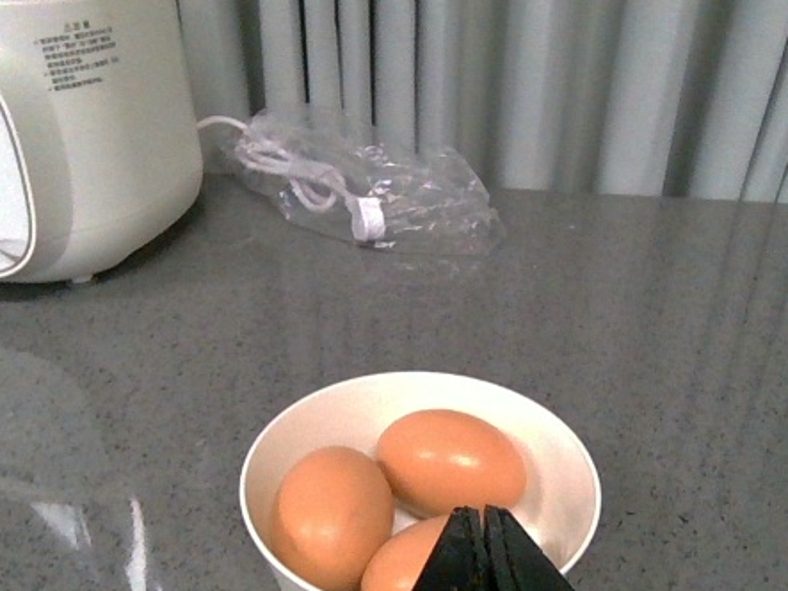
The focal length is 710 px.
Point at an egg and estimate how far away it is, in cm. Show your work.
Pixel: (331, 513)
Opposite edges: (281, 483), (379, 545)
Size in pixels = √((379 - 281)² + (545 - 483)²) = 116 px
Physical size ≈ 3.9 cm
Depth = focal length · physical size / size in pixels = 710 · 3.9 / 116 = 23.9 cm
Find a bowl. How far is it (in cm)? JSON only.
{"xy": [347, 413], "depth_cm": 27.4}
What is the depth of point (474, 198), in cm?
51.2
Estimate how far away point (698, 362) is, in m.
0.387
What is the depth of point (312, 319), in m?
0.421
